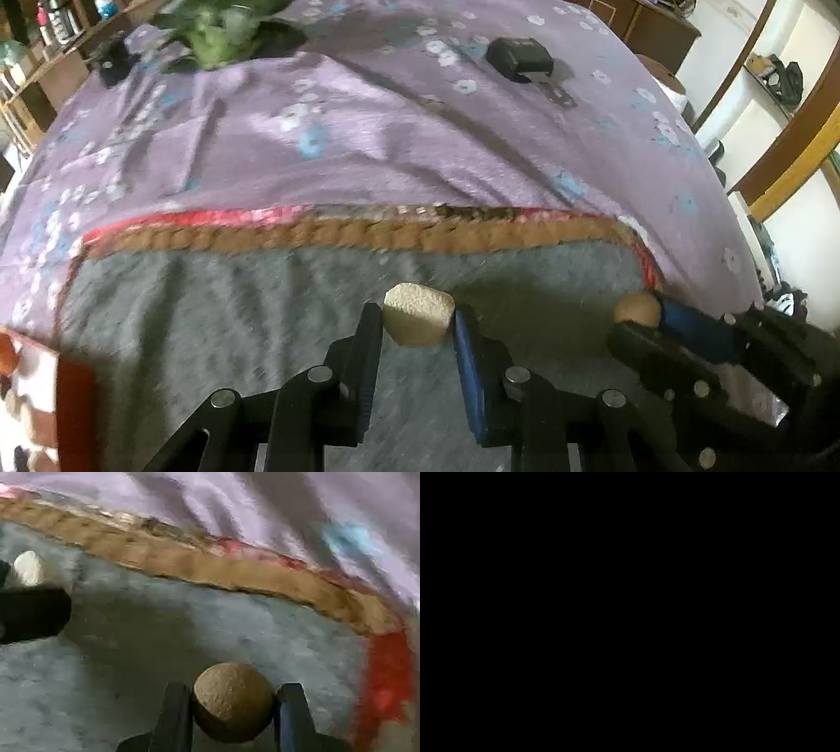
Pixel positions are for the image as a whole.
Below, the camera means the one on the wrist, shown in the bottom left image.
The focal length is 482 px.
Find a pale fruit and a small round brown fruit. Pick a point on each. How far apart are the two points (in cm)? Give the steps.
Pale fruit: pixel (27, 568), depth ~ 16.8 cm
Small round brown fruit: pixel (232, 697), depth ~ 11.0 cm
Offset across the image ~ 8.1 cm
Depth offset = 16.8 - 11.0 = 5.8 cm
Distance = sqrt(offset across the image**2 + depth offset**2) = sqrt(8.1**2 + 5.8**2) = 10.0 cm
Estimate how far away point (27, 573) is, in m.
0.167
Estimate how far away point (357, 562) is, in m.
0.180
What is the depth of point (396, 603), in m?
0.160
